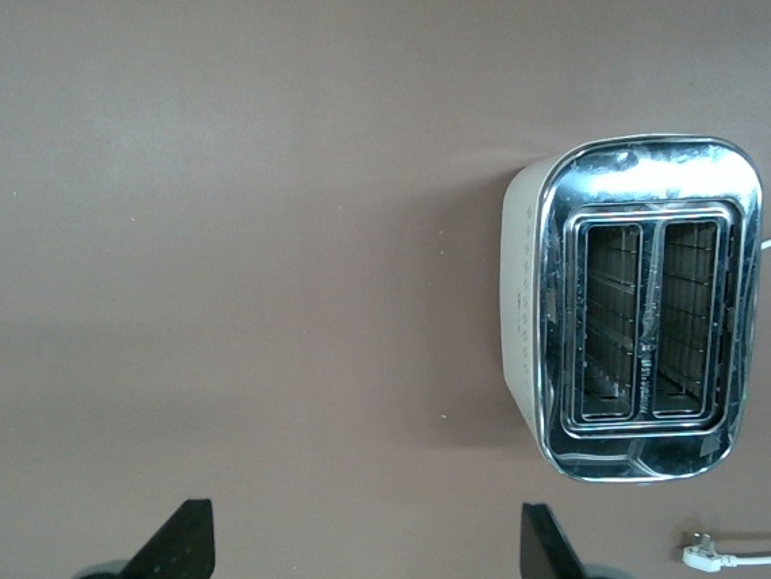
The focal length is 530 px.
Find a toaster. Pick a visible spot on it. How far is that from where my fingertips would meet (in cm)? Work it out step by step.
Where the fingertips would meet: at (371, 514), depth ≈ 16.4 cm
Toaster: at (633, 342), depth ≈ 37.3 cm
Forward = object depth - fingertip depth = 37.3 - 16.4 = 20.9 cm
Right of the fingertips ≈ 17.3 cm
Down from the fingertips ≈ -4.6 cm
Distance = √(forward² + right² + down²) = √(20.9² + 17.3² + (-4.6)²) = 27.5 cm
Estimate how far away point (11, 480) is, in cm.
58.5
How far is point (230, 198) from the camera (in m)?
0.523
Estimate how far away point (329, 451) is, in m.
0.577
